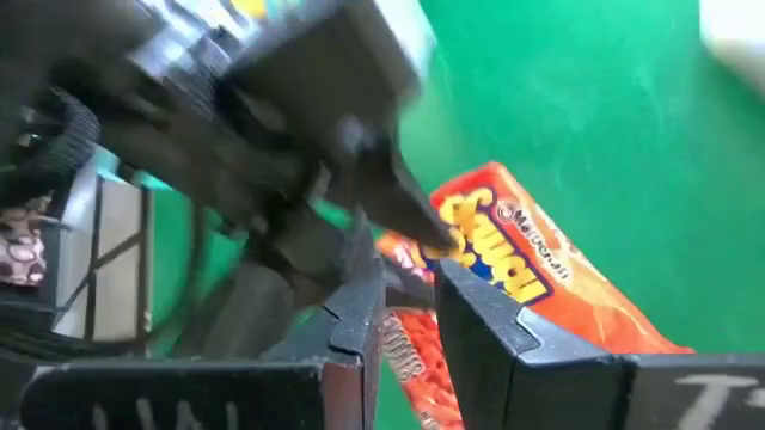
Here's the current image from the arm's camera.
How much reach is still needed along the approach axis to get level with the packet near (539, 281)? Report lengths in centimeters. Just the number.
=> 6.1
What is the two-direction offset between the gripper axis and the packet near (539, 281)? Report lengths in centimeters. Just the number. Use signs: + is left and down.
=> [-6.2, 3.5]
